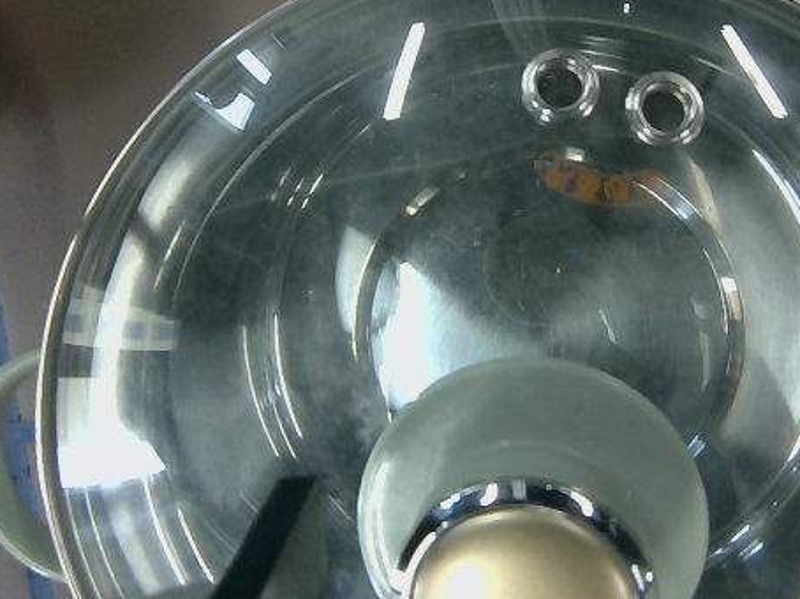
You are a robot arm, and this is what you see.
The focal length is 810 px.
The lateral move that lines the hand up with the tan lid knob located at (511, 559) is 0.011 m left.
